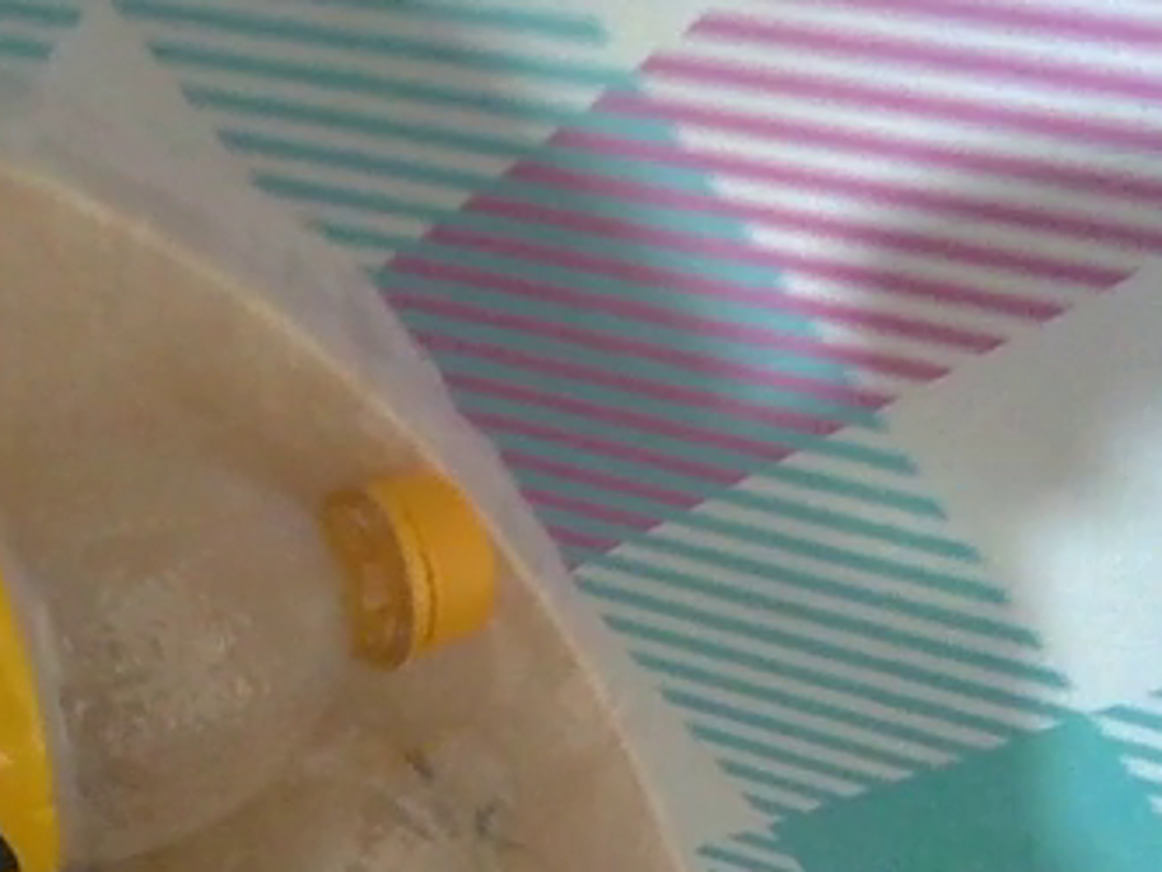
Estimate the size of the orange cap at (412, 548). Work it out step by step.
True span ≈ 2.9 cm
Edges: (395, 478), (436, 645)
Span in the image = √((436 − 395)² + (645 − 478)²) = 172 px
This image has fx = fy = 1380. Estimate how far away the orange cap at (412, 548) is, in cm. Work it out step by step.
Distance from the camera = focal length × true span ÷ span in the image = 1380 × 2.9 ÷ 172 = 23.3 cm
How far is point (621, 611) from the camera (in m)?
0.34
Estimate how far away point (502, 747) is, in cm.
25.2
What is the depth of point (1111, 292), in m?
0.26
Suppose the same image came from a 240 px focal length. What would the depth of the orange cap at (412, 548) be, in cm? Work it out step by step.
Distance from the camera = focal length × true span ÷ span in the image = 240 × 2.9 ÷ 172 = 4.0 cm
